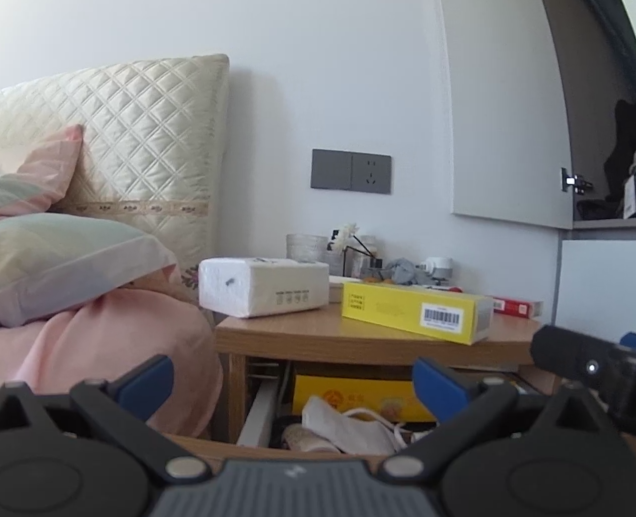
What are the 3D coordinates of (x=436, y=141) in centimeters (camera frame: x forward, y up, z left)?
(77.2, 26.2, -26.8)

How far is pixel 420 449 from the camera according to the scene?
0.064m

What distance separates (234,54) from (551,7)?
93.2cm

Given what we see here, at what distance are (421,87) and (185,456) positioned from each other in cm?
86.9

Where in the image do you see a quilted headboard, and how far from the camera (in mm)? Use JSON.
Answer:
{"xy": [141, 140], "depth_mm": 611}

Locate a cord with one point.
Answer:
(367, 411)

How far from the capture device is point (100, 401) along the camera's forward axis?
7.5cm

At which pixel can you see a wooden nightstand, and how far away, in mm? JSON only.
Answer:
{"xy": [301, 332], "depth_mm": 327}

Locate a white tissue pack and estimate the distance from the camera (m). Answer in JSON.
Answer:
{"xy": [264, 287], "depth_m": 0.370}

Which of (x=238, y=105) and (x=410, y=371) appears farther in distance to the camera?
(x=238, y=105)

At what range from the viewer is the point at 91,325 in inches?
12.50

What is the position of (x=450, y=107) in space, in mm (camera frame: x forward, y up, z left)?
(752, 342, -302)

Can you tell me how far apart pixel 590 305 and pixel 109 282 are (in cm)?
89.8

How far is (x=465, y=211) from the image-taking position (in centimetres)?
76.0

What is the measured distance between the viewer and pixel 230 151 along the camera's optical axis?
0.754 metres

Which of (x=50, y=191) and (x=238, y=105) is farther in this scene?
(x=238, y=105)

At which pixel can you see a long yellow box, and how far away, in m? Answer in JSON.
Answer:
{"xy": [416, 310], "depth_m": 0.345}

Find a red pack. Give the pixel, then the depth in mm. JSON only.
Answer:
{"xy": [518, 307], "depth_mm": 466}

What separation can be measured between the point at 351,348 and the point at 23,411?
0.918ft

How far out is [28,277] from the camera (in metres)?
0.287

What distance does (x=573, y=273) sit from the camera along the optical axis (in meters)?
0.727

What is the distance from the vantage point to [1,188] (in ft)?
1.240

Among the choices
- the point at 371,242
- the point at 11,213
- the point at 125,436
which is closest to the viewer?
the point at 125,436
